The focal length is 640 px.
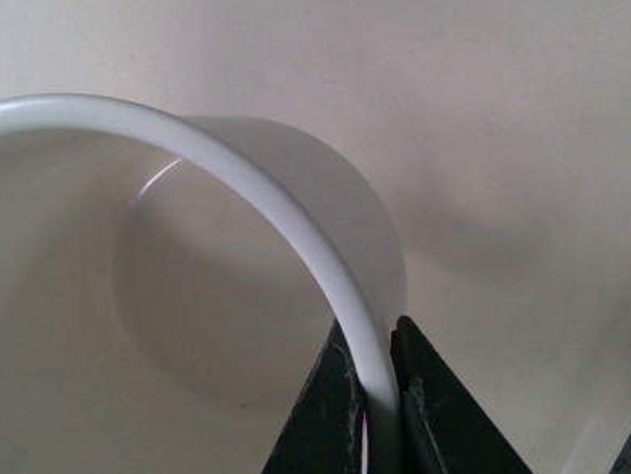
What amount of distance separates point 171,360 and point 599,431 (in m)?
0.137

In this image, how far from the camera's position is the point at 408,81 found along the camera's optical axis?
0.209 m

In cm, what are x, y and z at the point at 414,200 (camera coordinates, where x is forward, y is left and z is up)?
(21.2, -3.3, 1.2)

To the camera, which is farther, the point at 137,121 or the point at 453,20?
the point at 453,20

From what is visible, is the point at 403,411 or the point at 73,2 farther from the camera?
the point at 73,2

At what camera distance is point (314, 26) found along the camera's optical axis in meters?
0.211

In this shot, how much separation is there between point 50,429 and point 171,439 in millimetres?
30

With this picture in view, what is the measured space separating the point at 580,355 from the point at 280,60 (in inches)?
5.45

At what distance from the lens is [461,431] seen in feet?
0.246

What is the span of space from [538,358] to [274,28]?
14.0 centimetres

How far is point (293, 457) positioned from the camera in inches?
2.79

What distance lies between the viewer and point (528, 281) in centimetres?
21.0

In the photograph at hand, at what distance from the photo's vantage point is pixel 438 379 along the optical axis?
84mm

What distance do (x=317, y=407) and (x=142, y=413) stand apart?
0.306ft

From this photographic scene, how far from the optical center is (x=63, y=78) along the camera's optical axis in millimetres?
222

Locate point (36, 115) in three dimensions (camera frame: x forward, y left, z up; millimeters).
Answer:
(83, 36, 16)

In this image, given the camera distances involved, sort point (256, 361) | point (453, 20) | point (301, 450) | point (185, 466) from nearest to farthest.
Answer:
1. point (301, 450)
2. point (185, 466)
3. point (256, 361)
4. point (453, 20)

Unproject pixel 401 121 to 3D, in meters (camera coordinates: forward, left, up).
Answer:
(0.210, -0.029, 0.038)

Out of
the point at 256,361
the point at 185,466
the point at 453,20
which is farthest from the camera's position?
the point at 453,20

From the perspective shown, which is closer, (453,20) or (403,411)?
(403,411)

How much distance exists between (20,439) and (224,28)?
14.2 cm

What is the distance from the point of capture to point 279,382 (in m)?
0.176

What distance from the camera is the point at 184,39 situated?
216 millimetres
